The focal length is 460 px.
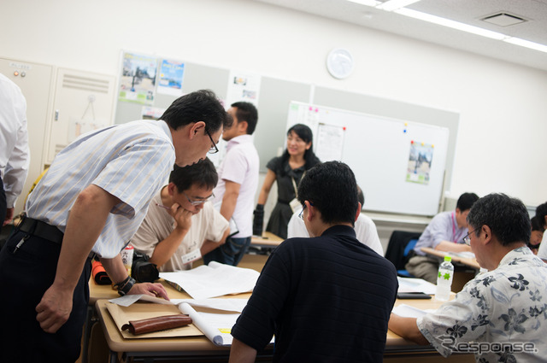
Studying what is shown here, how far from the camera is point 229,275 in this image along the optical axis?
7.50ft

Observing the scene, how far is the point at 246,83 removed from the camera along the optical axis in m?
4.60

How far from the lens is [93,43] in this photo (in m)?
4.12

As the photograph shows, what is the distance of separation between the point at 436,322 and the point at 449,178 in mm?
4276

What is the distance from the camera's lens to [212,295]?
199 centimetres

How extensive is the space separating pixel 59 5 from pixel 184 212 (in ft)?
9.13

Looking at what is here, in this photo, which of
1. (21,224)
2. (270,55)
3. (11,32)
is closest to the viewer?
(21,224)

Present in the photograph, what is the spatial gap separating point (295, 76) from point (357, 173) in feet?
4.11

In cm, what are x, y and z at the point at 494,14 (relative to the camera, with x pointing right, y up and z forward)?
(197, 148, 414)

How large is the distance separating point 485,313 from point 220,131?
113 centimetres

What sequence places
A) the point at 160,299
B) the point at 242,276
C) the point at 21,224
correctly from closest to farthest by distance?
1. the point at 21,224
2. the point at 160,299
3. the point at 242,276

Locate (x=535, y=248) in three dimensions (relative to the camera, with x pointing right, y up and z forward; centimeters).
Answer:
(204, -52, 363)

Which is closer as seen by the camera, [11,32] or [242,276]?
[242,276]

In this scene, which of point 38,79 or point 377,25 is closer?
point 38,79

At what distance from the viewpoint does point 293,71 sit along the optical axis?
484cm

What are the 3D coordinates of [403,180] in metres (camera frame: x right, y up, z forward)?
(1.50, 0.01, 5.34)

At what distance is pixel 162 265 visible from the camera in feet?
7.68

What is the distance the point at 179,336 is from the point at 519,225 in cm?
131

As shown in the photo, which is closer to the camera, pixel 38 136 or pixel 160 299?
pixel 160 299

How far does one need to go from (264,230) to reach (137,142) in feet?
11.4

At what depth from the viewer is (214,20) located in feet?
14.7

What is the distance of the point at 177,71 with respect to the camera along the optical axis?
4348 millimetres

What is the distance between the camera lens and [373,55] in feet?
17.0
